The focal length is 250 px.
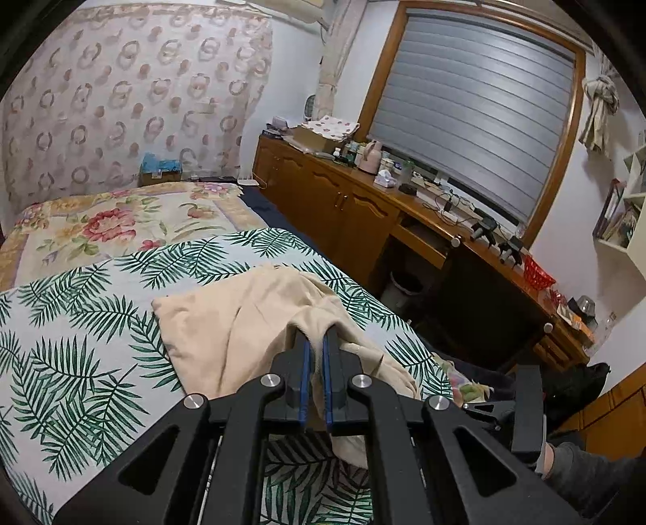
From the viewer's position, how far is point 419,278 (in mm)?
1471

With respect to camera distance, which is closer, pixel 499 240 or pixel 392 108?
pixel 499 240

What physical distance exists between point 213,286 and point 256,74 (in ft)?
6.819

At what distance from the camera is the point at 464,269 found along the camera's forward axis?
0.696m

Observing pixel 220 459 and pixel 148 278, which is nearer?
pixel 220 459

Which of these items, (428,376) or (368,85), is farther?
(368,85)

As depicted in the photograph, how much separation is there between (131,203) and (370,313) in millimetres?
1175

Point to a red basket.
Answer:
(537,275)

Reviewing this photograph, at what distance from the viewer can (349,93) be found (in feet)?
5.458

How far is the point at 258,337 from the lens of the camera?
222 millimetres

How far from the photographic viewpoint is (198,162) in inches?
67.93

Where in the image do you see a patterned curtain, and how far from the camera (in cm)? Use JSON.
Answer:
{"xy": [141, 101], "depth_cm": 112.1}

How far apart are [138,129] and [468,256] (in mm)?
2125

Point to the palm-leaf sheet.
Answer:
(81,323)

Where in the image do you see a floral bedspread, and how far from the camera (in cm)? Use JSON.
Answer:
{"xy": [120, 222], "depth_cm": 79.2}

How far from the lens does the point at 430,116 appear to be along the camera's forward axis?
1.330 meters

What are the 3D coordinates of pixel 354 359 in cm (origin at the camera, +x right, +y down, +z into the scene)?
(1.5, 3.5, 9.6)

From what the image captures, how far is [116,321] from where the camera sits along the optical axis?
233 millimetres

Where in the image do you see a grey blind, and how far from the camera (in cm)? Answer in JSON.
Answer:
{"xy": [464, 120], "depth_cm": 117.0}

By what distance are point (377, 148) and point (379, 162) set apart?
0.348ft

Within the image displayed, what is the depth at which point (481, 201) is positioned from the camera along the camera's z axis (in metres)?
1.262

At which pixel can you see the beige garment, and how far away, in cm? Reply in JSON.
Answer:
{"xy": [242, 323], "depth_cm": 23.5}

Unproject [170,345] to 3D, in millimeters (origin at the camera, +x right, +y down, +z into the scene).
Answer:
(-154, 78, 221)
